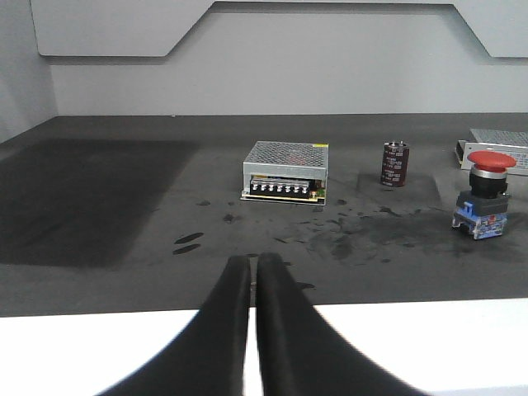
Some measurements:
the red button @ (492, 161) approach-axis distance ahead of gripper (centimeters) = 24.3
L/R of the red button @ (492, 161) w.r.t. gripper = right
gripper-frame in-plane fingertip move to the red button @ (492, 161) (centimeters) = 21.6 right; 4.8 down
